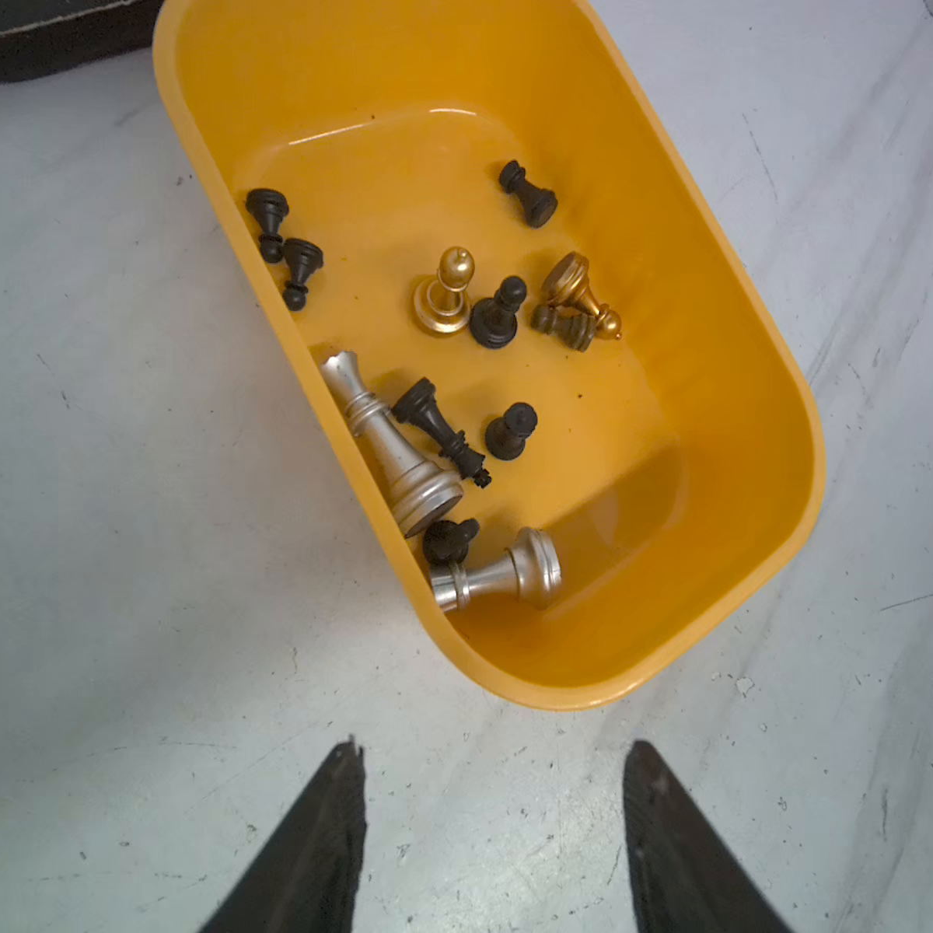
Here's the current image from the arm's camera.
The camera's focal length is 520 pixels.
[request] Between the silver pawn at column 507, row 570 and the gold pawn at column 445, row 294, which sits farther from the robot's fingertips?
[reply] gold pawn
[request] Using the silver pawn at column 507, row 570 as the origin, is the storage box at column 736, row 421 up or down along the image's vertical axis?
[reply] up
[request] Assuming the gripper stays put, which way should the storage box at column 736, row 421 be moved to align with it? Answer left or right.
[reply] left
